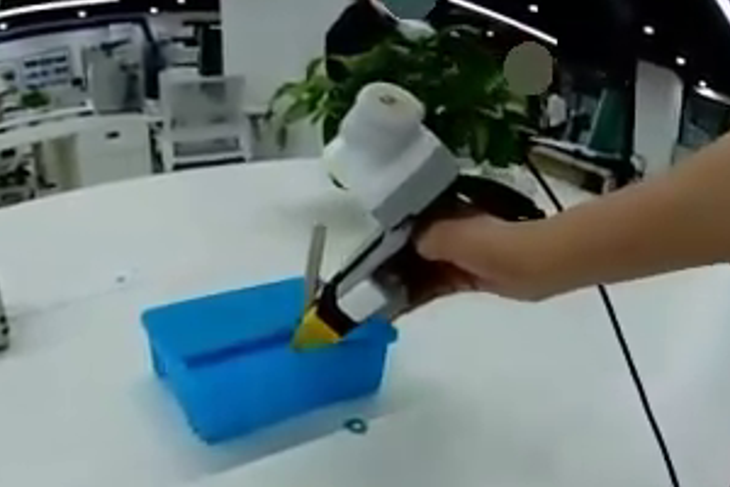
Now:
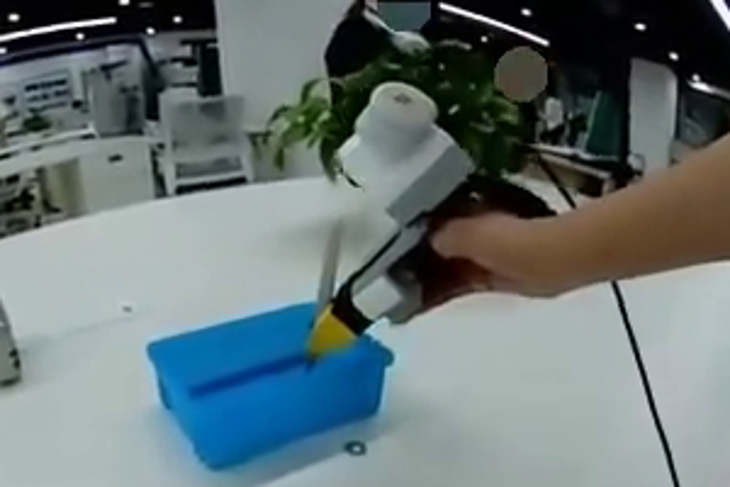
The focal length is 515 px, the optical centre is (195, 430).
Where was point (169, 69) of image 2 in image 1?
[170, 49]
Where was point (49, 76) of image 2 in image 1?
[50, 53]
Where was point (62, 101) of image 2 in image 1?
[61, 78]
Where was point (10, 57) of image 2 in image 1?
[11, 32]
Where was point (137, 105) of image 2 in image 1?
[137, 84]
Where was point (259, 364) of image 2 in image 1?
[255, 338]
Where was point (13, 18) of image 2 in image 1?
out of view
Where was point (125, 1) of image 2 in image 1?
out of view
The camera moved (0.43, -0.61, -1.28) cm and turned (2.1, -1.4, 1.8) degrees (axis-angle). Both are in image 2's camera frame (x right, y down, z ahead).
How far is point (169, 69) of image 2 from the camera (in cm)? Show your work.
In image 1: (170, 49)
Lens distortion: too large to triangulate
Depth by eye ≈ 475.4 cm
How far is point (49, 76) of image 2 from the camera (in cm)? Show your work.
In image 1: (50, 53)
Lens distortion: too large to triangulate
Depth by eye ≈ 439.2 cm
